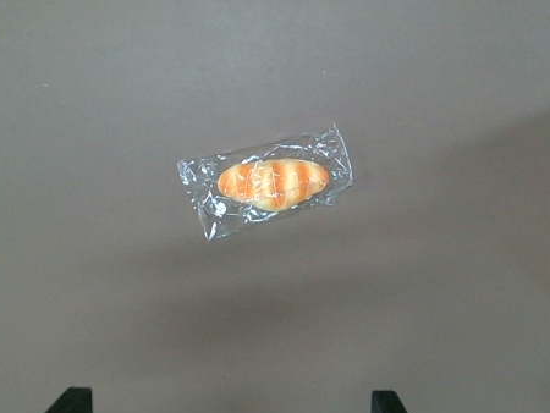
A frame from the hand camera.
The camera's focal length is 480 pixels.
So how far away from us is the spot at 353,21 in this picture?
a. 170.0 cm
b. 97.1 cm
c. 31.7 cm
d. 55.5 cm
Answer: d
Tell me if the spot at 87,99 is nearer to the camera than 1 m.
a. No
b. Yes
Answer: b
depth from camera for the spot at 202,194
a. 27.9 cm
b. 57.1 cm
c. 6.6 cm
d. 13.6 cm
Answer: b
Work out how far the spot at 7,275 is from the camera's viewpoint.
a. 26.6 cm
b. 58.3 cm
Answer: b
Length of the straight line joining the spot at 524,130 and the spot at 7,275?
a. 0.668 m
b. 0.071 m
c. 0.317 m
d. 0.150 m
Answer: a
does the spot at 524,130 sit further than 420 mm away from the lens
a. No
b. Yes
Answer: b
